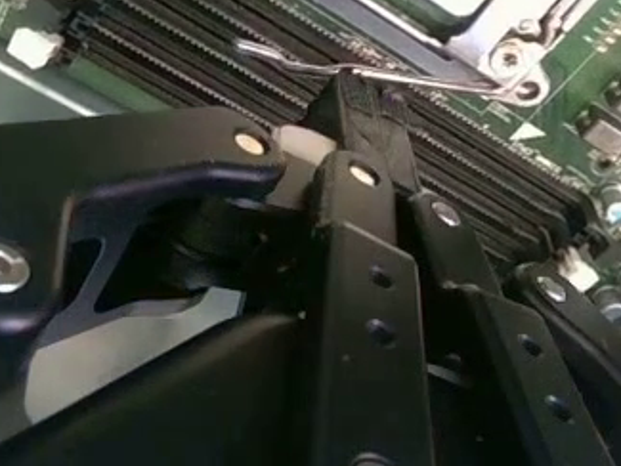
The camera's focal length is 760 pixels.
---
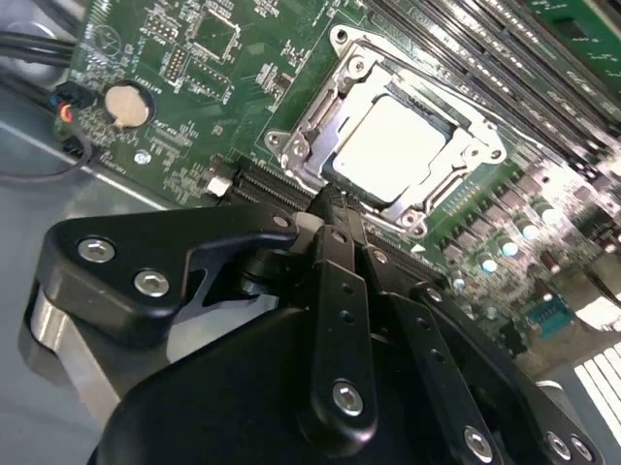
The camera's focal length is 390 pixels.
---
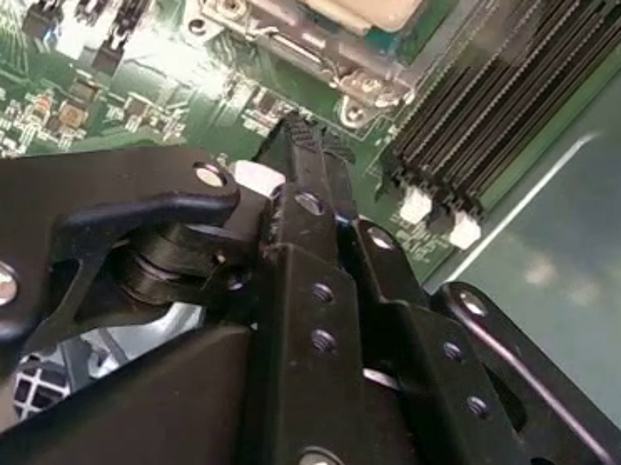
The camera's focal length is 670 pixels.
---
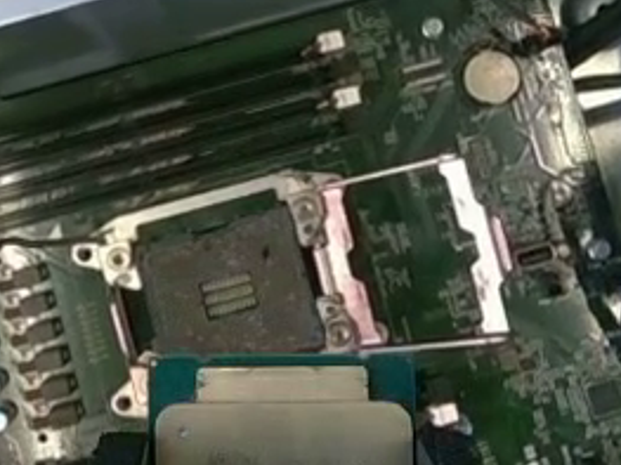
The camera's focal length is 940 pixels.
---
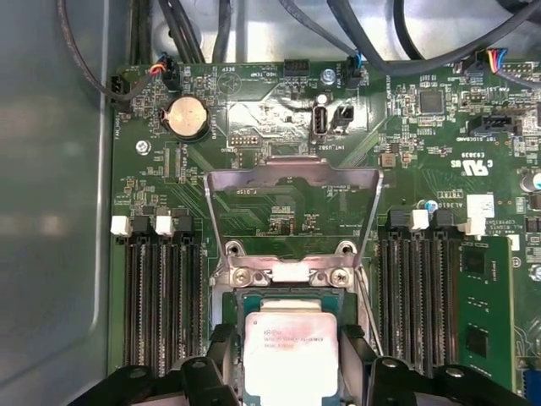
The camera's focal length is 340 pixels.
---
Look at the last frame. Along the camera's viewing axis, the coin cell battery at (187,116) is 16.5 cm out.
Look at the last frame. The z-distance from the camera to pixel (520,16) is 15.3 cm.
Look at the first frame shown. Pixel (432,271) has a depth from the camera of 11.0 cm.
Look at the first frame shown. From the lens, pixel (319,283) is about 8.9 cm away.
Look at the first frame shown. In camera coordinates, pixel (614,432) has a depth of 10.3 cm.
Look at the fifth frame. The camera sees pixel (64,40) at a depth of 13.7 cm.
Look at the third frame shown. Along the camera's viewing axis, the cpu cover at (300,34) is 18.7 cm out.
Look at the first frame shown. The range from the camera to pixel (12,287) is 6.9 cm.
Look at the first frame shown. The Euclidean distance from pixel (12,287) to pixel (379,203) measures 5.9 cm.
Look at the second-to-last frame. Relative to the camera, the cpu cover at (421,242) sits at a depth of 35.0 cm.
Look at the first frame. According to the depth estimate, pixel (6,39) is 18.3 cm from the camera.
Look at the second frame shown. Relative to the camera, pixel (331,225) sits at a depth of 12.2 cm.
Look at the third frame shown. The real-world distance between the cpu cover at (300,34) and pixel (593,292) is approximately 10.8 cm.
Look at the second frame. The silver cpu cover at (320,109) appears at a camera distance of 17.4 cm.
